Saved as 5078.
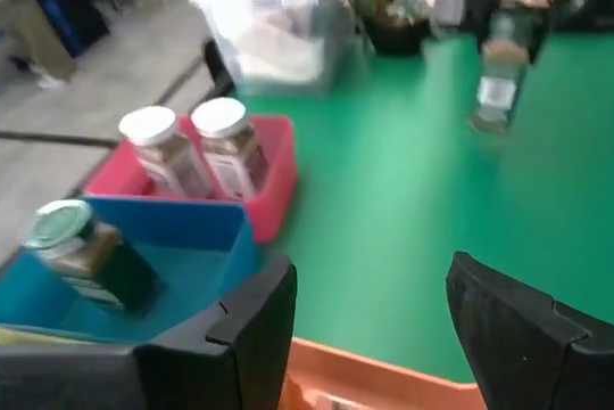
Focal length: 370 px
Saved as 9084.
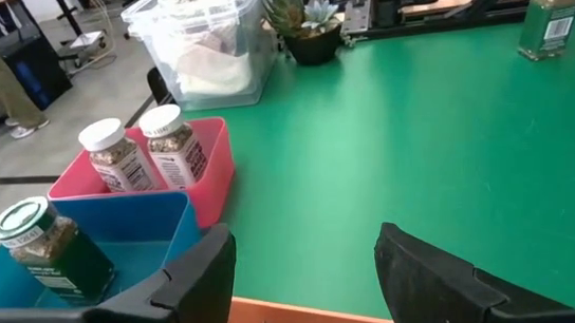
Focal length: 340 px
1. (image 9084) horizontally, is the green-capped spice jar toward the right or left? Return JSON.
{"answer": "left"}
